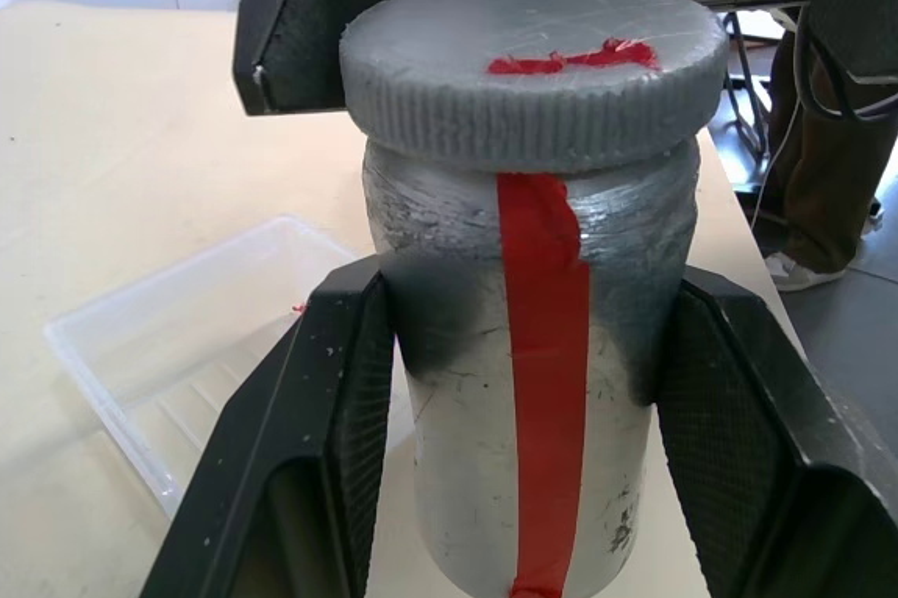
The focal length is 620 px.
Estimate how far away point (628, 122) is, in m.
0.062
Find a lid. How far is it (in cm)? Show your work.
Pixel: (531, 60)
Edges: (344, 73), (723, 73)
Apparent size = 723 − 344 = 379 px
Actual size ≈ 4.3 cm
Distance = focal length × actual size / apparent size = 620 × 4.3 / 379 = 7.0 cm
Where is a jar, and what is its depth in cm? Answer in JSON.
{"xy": [534, 444], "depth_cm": 8.3}
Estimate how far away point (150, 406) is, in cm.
25.0
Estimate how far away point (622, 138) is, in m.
0.062
